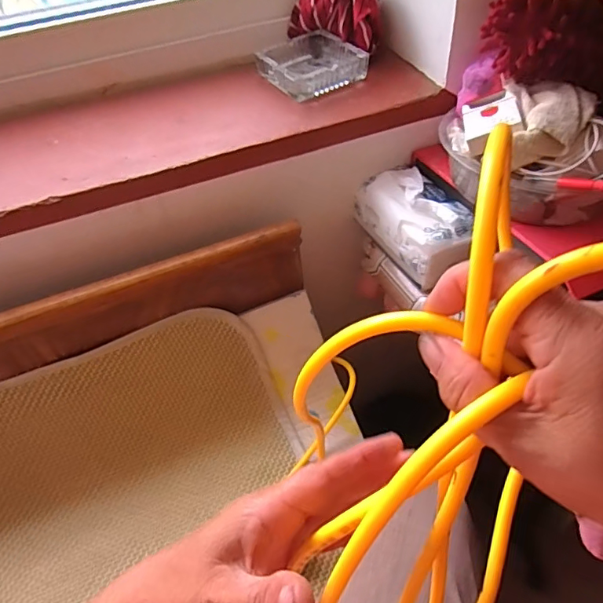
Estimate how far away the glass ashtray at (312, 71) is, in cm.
66.6
